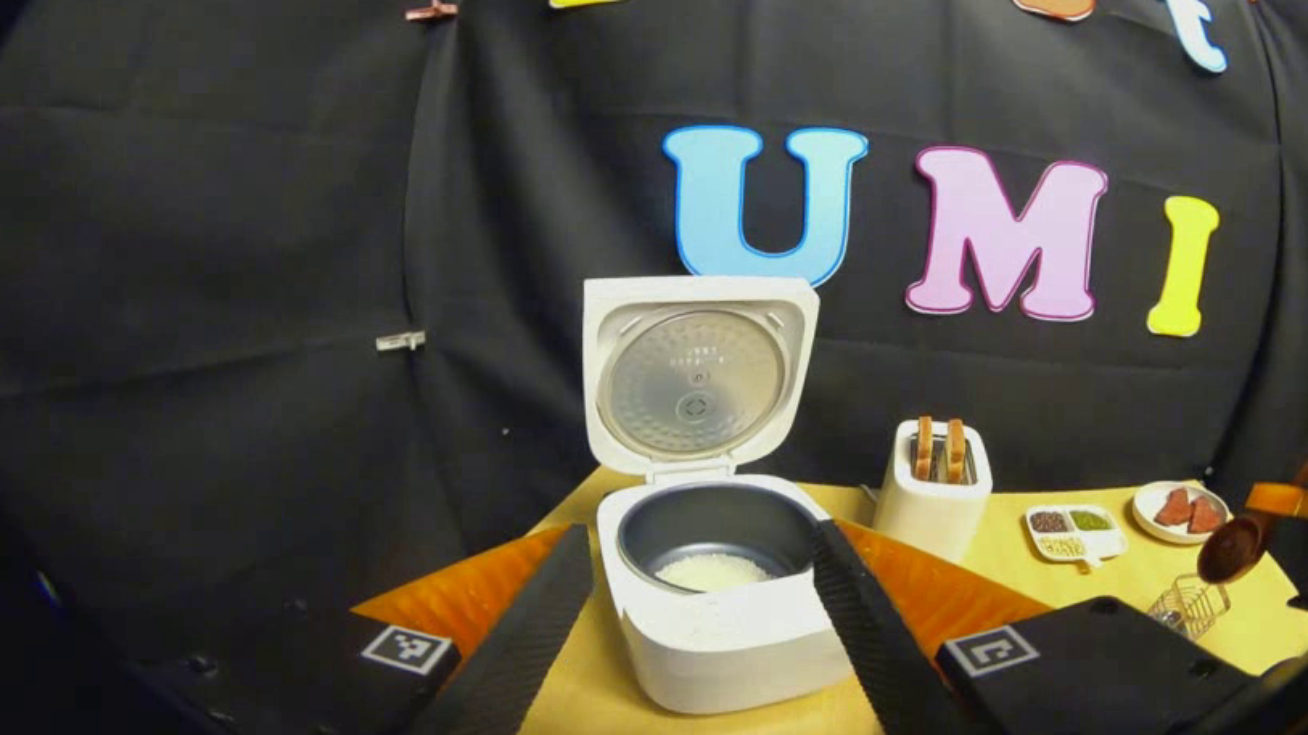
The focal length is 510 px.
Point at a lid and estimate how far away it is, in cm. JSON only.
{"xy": [697, 340], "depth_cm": 52.0}
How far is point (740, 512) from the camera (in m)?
0.543
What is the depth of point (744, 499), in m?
0.540
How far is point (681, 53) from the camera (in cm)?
80.1
